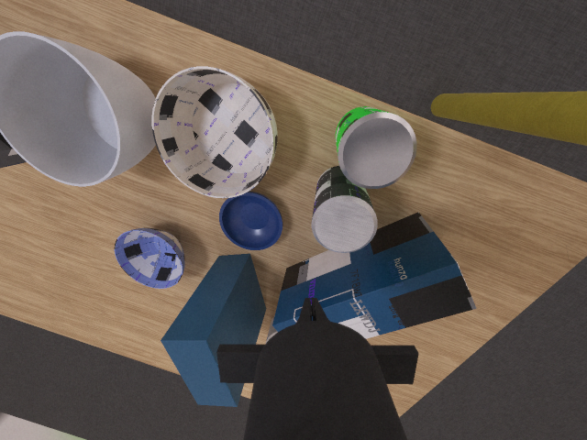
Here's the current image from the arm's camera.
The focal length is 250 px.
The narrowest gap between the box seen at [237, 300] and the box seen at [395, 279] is 6 cm.
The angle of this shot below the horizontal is 62°.
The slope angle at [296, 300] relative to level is 90°.
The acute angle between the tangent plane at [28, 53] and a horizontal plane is 85°.
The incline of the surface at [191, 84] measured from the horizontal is 81°.
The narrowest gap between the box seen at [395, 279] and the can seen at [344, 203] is 5 cm.
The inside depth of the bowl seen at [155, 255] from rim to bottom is 5 cm.
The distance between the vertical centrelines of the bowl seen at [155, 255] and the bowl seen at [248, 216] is 18 cm.
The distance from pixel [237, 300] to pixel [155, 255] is 20 cm.
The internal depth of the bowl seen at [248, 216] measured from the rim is 2 cm.
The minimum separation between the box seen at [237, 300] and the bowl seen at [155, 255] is 4 cm.
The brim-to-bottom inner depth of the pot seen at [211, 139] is 7 cm.
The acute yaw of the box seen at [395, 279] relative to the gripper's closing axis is 31°.
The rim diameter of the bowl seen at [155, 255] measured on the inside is 11 cm.
